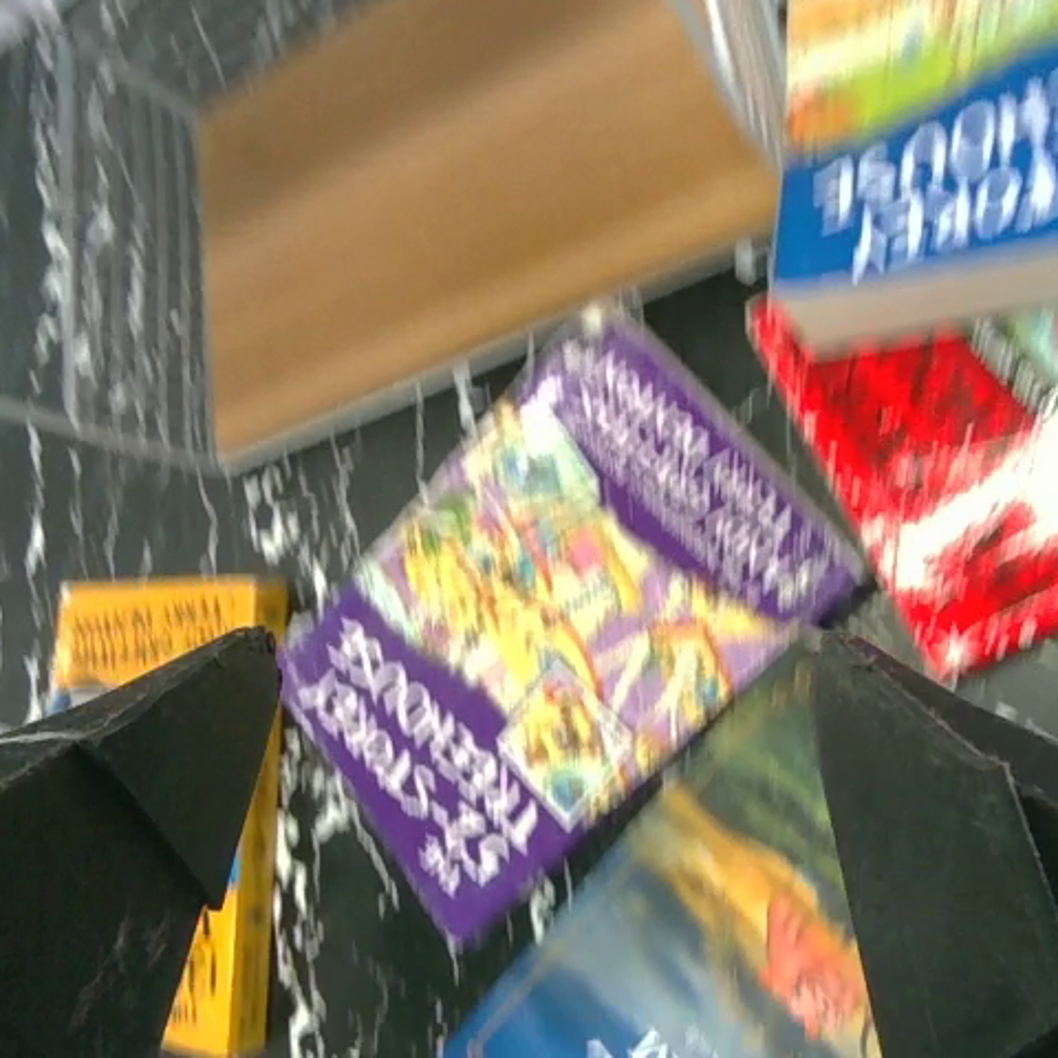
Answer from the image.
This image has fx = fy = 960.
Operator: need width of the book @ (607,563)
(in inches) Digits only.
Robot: 5.2
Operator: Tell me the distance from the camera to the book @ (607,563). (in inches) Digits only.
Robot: 12.9
